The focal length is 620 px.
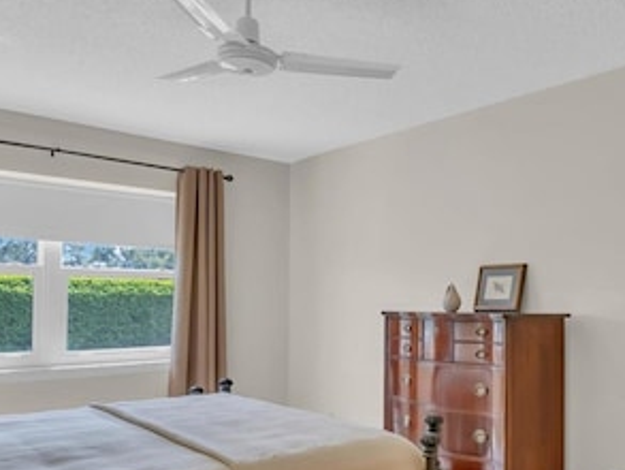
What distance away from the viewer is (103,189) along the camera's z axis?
4.93 m

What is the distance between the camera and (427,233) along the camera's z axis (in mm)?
4182

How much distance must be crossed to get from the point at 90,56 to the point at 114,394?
2.38 m

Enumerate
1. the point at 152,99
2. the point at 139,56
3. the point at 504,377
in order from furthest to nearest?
1. the point at 152,99
2. the point at 139,56
3. the point at 504,377

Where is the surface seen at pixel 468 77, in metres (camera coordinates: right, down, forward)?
(0.86, -0.85, 3.37)

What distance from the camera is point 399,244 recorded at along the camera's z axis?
174 inches

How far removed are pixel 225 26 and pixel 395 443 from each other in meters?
1.56

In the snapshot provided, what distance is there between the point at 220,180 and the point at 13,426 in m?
2.79

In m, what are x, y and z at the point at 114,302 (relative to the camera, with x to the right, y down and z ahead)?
(-1.41, 0.52, 4.98)

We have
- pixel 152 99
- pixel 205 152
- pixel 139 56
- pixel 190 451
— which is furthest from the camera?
pixel 205 152

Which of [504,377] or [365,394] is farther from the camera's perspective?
[365,394]

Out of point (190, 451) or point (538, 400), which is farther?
point (538, 400)

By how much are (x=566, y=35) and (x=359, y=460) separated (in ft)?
6.81

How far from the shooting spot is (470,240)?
3.84 meters

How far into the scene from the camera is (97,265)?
195 inches

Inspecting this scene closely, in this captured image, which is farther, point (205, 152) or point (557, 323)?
point (205, 152)

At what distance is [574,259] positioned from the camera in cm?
317

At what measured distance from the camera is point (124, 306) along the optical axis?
5021 mm

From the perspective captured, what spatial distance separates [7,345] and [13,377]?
266 millimetres

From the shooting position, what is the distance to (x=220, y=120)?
14.8 feet

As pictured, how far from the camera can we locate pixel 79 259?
489cm

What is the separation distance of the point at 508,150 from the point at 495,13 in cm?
115

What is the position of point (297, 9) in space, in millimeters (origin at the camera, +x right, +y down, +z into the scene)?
(-29, -921, 2760)
